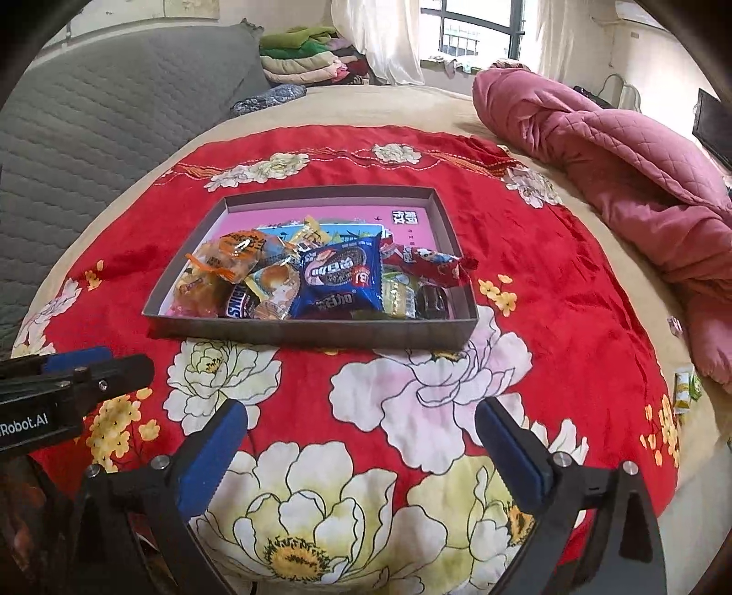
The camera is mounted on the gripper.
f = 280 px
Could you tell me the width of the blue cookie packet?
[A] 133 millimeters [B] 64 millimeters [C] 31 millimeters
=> B
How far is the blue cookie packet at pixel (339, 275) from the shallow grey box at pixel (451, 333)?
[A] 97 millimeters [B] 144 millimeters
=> A
